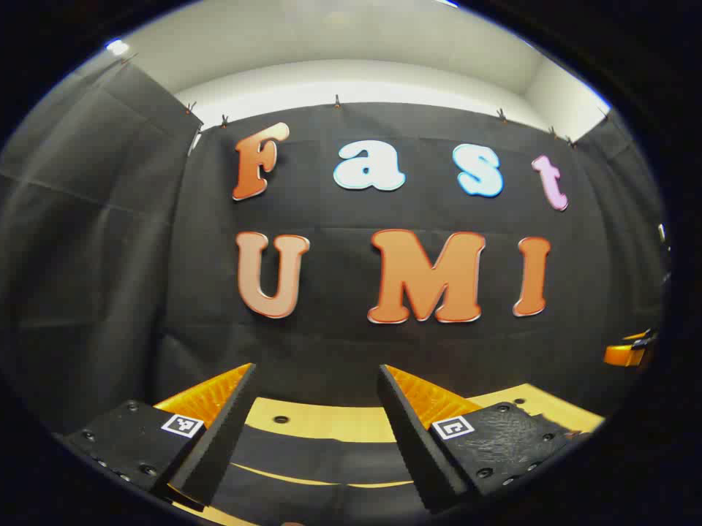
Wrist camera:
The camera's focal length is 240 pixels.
Let me check the distance from the pale wooden table at column 327, row 422 to pixel column 388, row 311.
From the pale wooden table at column 327, row 422 to pixel column 388, row 311 it is 51.5 cm.
Compute the depth of the pale wooden table at column 327, row 422 in camera coordinates.
The pale wooden table at column 327, row 422 sits 65.6 cm from the camera.
farther from camera: pixel column 388, row 311 or pixel column 287, row 444?
Of pixel column 388, row 311 and pixel column 287, row 444, the one sitting further away is pixel column 388, row 311.
